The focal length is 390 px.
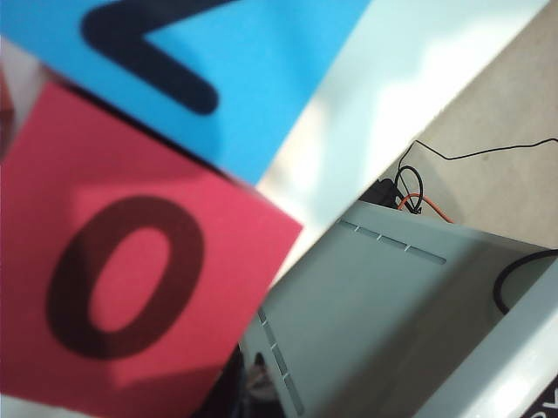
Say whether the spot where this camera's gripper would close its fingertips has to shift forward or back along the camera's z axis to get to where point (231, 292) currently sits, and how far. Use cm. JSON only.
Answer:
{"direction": "back", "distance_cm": 1.8}

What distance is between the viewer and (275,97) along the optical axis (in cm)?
7.2

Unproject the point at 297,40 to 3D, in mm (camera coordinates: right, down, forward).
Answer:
(2, -30, 71)

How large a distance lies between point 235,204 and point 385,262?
0.46 m

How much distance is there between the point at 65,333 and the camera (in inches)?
2.71

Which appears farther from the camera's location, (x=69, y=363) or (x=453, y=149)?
(x=453, y=149)

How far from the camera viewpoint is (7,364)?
0.07m

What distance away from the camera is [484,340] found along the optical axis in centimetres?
23.1

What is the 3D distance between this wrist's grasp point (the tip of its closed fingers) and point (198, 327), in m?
0.03

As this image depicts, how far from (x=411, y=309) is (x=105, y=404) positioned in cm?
38.0

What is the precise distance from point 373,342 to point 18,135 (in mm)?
408

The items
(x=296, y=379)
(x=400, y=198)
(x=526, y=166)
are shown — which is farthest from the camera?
(x=526, y=166)

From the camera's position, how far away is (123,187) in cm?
6.6

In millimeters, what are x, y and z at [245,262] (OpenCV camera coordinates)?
(-8, 10, 77)

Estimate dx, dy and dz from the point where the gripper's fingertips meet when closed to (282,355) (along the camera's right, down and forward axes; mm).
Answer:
(4, 151, 419)

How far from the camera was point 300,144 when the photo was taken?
0.431ft

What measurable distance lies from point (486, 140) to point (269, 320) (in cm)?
84.6

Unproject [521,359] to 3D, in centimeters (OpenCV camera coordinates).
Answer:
(12.6, 8.0, 21.2)

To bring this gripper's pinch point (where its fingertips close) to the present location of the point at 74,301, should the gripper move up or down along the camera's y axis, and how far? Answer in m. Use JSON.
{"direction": "up", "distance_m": 0.022}

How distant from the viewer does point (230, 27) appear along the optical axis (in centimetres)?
6.6

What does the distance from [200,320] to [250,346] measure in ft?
1.78

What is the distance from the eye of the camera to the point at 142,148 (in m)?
0.07

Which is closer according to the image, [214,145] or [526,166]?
[214,145]

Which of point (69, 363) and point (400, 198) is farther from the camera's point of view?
point (400, 198)

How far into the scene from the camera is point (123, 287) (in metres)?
0.07

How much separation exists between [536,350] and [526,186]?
1.16 m

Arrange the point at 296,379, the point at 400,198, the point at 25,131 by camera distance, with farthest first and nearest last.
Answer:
the point at 400,198 → the point at 296,379 → the point at 25,131
